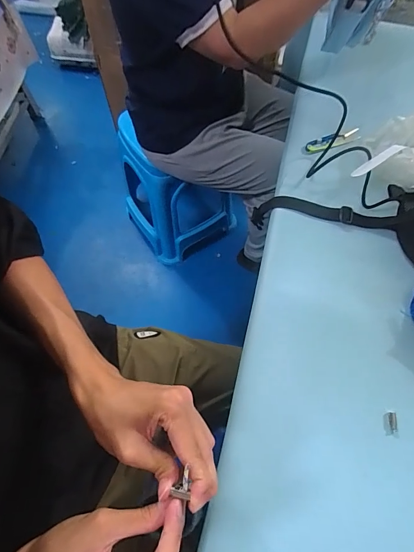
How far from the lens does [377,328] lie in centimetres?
50.9

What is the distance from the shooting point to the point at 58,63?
191.8 cm

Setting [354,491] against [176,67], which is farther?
[176,67]

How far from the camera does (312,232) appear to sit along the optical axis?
57.6 centimetres

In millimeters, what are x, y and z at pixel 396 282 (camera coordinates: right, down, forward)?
(301, 13, 538)

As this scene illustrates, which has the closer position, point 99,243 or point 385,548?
point 385,548

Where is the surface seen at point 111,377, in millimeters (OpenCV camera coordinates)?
(-93, 99, 319)

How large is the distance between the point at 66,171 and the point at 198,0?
131.0cm

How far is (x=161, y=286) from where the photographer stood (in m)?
1.370

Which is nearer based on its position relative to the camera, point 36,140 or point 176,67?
point 176,67

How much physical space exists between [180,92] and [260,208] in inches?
13.58

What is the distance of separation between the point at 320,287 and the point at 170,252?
0.906 meters

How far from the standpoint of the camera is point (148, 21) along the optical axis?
2.115ft

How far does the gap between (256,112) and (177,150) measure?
0.247 m

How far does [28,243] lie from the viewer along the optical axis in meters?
0.402

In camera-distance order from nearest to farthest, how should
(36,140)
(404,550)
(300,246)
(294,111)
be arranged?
(404,550) < (300,246) < (294,111) < (36,140)

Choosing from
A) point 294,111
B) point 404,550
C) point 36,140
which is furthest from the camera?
point 36,140

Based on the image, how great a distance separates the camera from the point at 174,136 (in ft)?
2.834

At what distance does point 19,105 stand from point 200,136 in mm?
1259

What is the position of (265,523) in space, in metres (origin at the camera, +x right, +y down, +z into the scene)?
(0.073, 0.310, 0.397)

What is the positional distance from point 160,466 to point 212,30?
0.664m

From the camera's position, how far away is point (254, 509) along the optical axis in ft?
1.333

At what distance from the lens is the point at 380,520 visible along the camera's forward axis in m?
0.404
